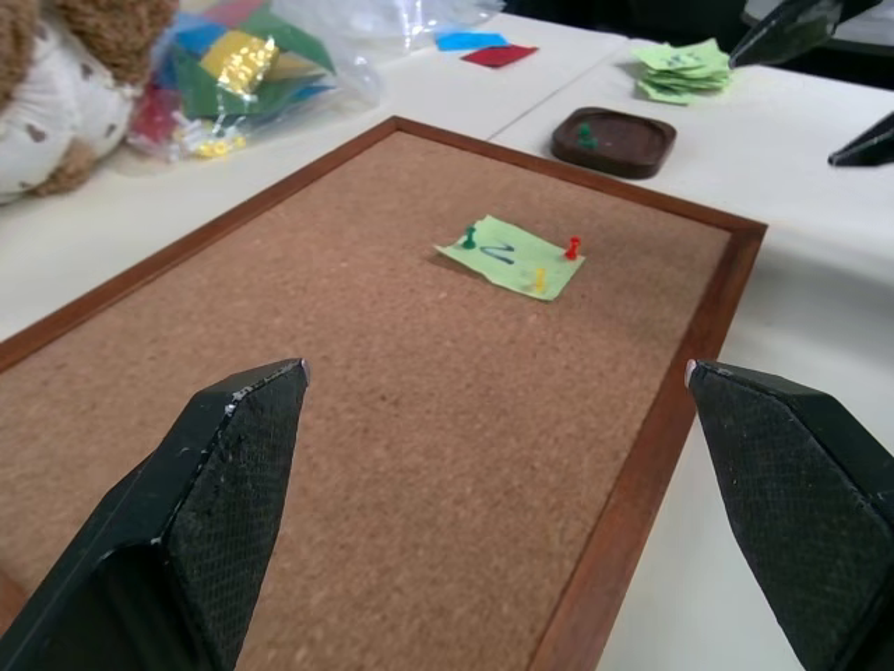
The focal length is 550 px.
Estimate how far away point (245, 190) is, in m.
0.39
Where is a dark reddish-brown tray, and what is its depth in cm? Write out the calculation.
Location: (613, 139)
Edge pixels: (556, 128), (666, 156)
Size in the image = sqrt((666 - 556)**2 + (156 - 128)**2) = 114 px
Real size ~ 8.9 cm
Distance = focal length * real size / size in the image = 550 * 8.9 / 114 = 42.9 cm
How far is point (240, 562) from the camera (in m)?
0.07
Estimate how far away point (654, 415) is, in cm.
24.0
